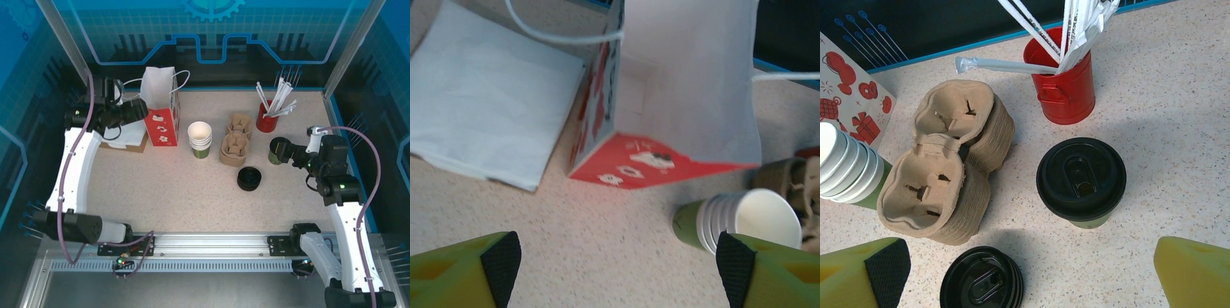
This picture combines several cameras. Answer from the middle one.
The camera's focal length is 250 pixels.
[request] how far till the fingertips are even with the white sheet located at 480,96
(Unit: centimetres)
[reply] 25.4 centimeters
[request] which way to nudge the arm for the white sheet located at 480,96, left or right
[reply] Left
